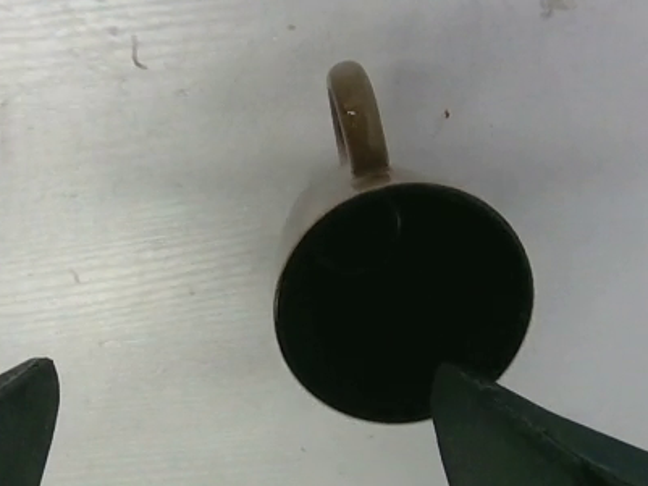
- Could you figure out which of point [592, 304] and the dark brown mug near [404, 296] is farther away?
= point [592, 304]
- I'm trying to figure out if point [398, 126] or point [569, 449] is closer to the camera. Which?
= point [569, 449]
- Would point [220, 415] be more than 190 millimetres from the camera in this shot? Answer yes or no.
= Yes.
- Please tell me the depth of point [225, 160] as seen from the camera. Measure in mm.
= 233
- Is point [542, 118] in excess of 400 millimetres from the lens? Answer yes or no.
= No.
- dist point [225, 160] to the dark brown mug near [404, 296]? Measure in mm.
= 81
- what depth is point [378, 357] at
Measure in mm.
= 196
- I want to know how far point [542, 118] is from point [569, 449]. Measure in mm.
= 173
